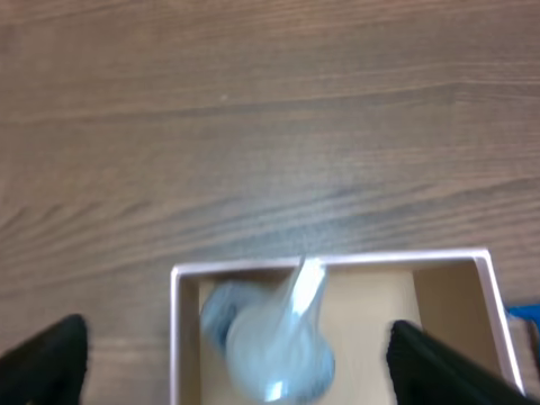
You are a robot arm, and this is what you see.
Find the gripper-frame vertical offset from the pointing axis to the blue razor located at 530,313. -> Down by 13.4 centimeters.
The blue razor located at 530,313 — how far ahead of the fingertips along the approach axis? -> 15.2 centimeters.
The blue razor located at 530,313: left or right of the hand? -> Right.
